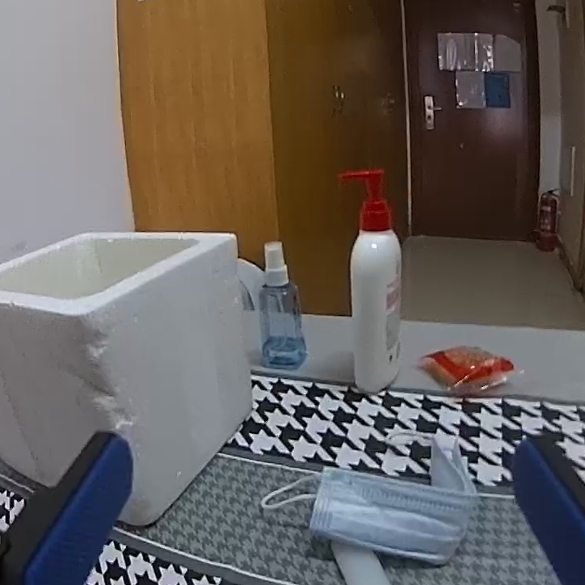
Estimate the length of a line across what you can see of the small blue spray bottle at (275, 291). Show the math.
Physical size: about 13.1 cm
Opposite edges: (269, 243), (286, 367)
Apparent size = sqrt((286 - 269)^2 + (367 - 243)^2) = 125 px
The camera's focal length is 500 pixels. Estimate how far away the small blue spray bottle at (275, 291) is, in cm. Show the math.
Depth = focal length * physical size / apparent size = 500 * 13.1 / 125 = 52.4 cm
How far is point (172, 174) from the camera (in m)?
1.62
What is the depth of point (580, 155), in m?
2.61
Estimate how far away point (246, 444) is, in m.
0.39
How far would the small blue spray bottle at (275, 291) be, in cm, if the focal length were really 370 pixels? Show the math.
Depth = focal length * physical size / apparent size = 370 * 13.1 / 125 = 38.8 cm
